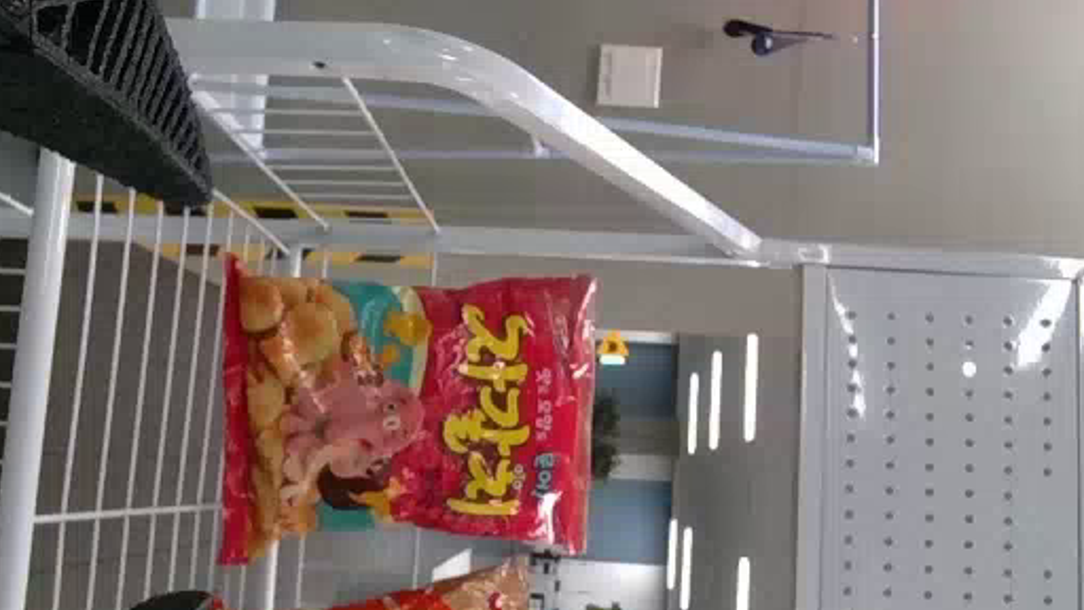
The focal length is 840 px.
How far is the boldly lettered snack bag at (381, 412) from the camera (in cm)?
49.7
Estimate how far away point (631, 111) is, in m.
1.579
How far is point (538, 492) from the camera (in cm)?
50.2
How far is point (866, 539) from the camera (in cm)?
52.2
